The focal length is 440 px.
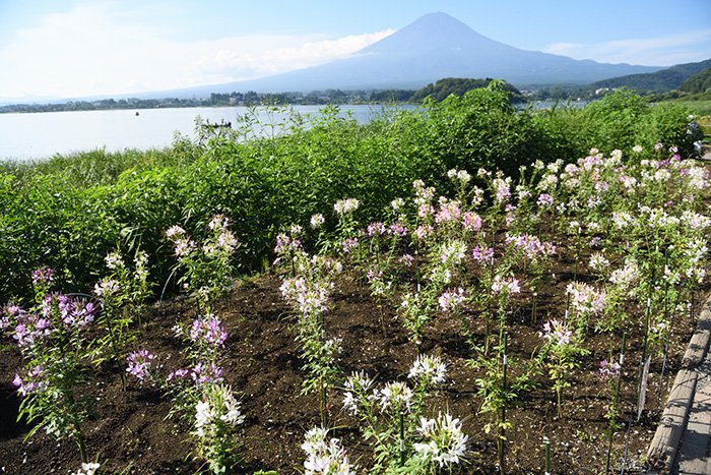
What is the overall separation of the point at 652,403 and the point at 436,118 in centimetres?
534

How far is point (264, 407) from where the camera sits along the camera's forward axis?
259 centimetres

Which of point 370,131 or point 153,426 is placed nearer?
point 153,426

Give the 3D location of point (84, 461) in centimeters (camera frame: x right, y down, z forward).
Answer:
(-139, 115, 223)

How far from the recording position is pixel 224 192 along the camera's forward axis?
4.51 metres

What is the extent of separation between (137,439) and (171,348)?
868mm

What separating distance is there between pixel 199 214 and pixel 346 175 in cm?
177

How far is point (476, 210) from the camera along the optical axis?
611 centimetres

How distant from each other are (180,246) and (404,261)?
1.85 meters

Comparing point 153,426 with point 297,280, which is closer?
point 153,426

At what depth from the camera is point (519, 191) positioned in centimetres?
473

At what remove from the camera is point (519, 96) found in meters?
8.89

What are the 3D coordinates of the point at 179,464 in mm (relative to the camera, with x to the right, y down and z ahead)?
(-901, 1158, 2225)

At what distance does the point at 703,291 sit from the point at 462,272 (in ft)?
7.41

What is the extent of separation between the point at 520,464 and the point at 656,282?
2.02 metres

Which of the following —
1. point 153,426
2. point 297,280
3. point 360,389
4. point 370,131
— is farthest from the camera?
point 370,131

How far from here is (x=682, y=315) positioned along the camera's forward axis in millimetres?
3535

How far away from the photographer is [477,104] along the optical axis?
24.6ft

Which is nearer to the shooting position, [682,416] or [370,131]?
[682,416]

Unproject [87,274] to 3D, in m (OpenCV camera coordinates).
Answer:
(-2.41, 0.33, 3.91)

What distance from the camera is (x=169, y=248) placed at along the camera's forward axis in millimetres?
4363

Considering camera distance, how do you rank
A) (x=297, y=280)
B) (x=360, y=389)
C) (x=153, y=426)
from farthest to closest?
(x=297, y=280)
(x=153, y=426)
(x=360, y=389)

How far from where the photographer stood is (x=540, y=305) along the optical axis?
367 cm
